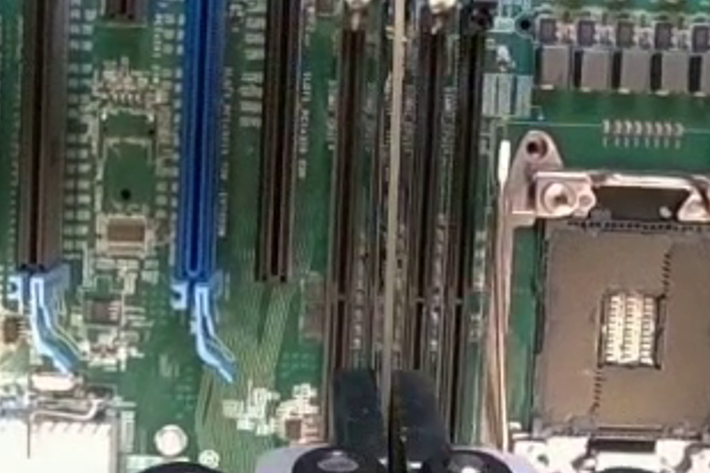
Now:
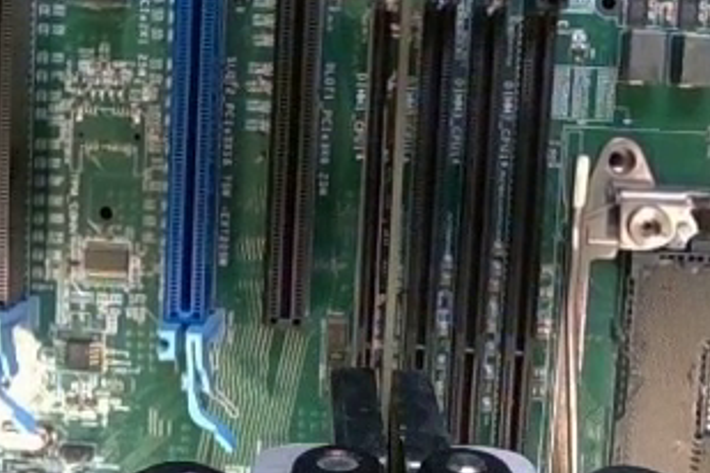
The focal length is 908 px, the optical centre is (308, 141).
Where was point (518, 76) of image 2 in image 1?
[455, 83]
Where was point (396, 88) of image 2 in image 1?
[359, 92]
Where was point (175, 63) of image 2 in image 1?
[185, 72]
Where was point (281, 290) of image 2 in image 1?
[270, 254]
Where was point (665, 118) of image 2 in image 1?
[569, 114]
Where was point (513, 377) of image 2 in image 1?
[454, 322]
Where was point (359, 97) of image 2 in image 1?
[330, 99]
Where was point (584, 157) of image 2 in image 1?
[507, 145]
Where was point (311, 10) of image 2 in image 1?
[293, 30]
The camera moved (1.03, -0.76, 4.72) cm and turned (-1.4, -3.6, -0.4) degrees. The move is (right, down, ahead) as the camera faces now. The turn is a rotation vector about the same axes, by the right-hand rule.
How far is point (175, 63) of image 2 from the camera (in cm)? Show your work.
In image 1: (185, 72)
Lens distortion: small
Without the rotation = (185, 72) rotated by (1.4, 3.6, 0.4) degrees = (243, 49)
Parallax in x = 243 - 175 = 68 px
Pixels from centre = 243 - 308 = -65 px
Depth = (focal length * move right - pixels from centre * move ahead) / parallax = (908 * 1.03 - (-65) * 4.72) / 68 = (935.24 - (-306.8)) / 68 = 1242.04 / 68 = 18.3 cm
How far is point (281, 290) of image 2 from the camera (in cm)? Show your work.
In image 1: (270, 254)
Lens distortion: small
Without the rotation = (270, 254) rotated by (1.4, 3.6, 0.4) degrees = (326, 231)
Parallax in y = 231 - 290 = -59 px
Pixels from centre = 231 - 141 = 90 px
Depth = (focal length * move down - pixels from centre * move ahead) / parallax = (908 * (-0.76) - 90 * 4.72) / (-59) = (-690.08 - 424.8) / (-59) = -1114.88 / (-59) = 18.9 cm
